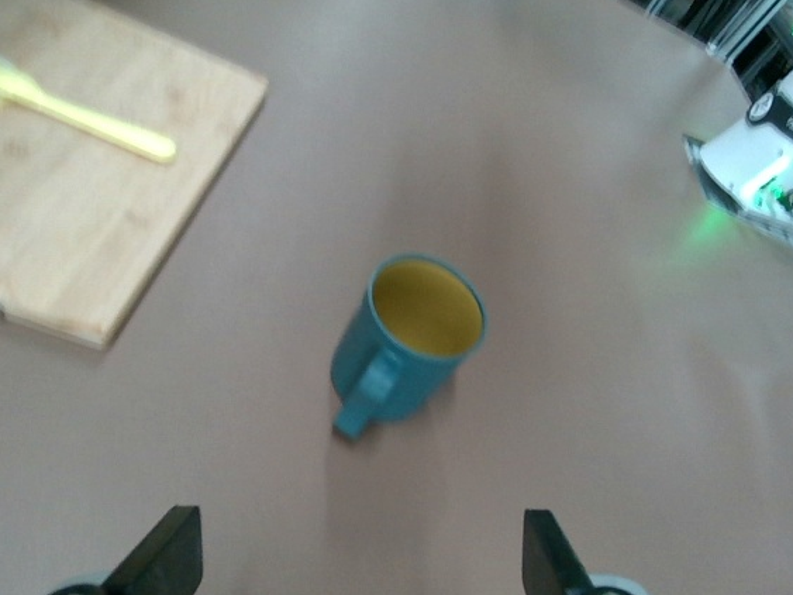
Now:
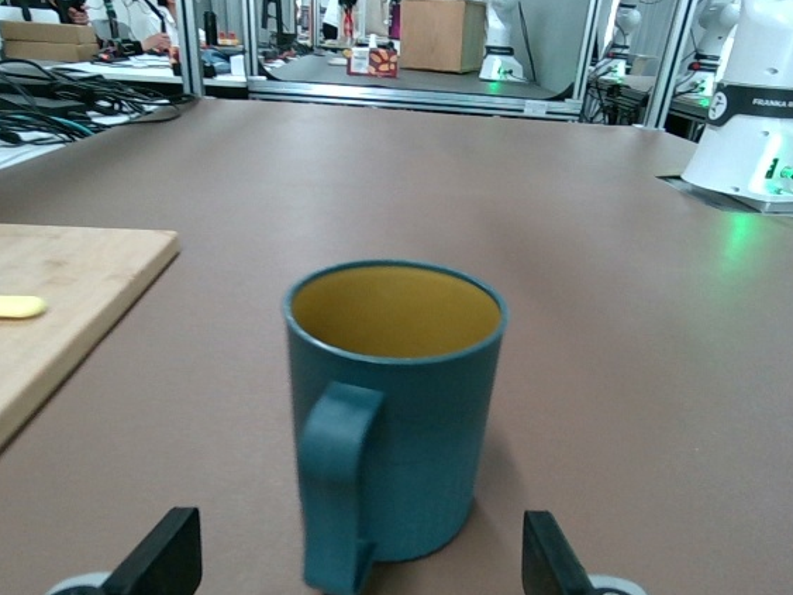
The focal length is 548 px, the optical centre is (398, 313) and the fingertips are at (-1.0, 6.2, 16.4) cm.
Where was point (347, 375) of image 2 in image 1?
[390, 347]
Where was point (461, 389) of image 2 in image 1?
[443, 371]
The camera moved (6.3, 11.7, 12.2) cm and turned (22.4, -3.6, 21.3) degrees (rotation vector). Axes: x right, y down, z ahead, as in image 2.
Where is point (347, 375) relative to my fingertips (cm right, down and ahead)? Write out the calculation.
In image 1: (390, 347)
Lens distortion: small
Without the rotation = (390, 347) rotated by (-22.4, 3.6, -21.3) degrees = (482, 568)
Disparity in y = 568 - 375 = 193 px
Pixels from centre = 568 - 313 = 255 px
Depth = (focal length * move down - pixels from centre * move ahead) / disparity = (548 * 11.7 - 255 * 12.2) / 193 = (6411.6 - 3111) / 193 = 3300.6 / 193 = 17.1 cm
Right of the camera = (x - centre x) * depth / focal length = (347 - 398) * 17.1 / 548 = -1.6 cm
Down from the camera = (y - centre y) * depth / focal length = (375 - 313) * 17.1 / 548 = 1.9 cm
From the fingertips = (right, down, depth) - fingertips = (-1.6, 1.9, 17.1) - (-1.0, 6.2, 16.4) = (-0.6, -4.3, 0.7) cm
Between the fingers? no
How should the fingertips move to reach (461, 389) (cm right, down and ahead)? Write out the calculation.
In image 1: (443, 371)
Lens distortion: small
Without the rotation = (443, 371) rotated by (-22.4, 3.6, -21.3) degrees = (549, 574)
Disparity in y = 574 - 389 = 185 px
Pixels from centre = 574 - 313 = 261 px
Depth = (focal length * move down - pixels from centre * move ahead) / disparity = (548 * 11.7 - 261 * 12.2) / 185 = (6411.6 - 3184.2) / 185 = 3227.4 / 185 = 17.4 cm
Right of the camera = (x - centre x) * depth / focal length = (461 - 398) * 17.4 / 548 = 2.0 cm
Down from the camera = (y - centre y) * depth / focal length = (389 - 313) * 17.4 / 548 = 2.4 cm
From the fingertips = (right, down, depth) - fingertips = (2.0, 2.4, 17.4) - (-1.0, 6.2, 16.4) = (3.0, -3.8, 1.0) cm
Between the fingers? no
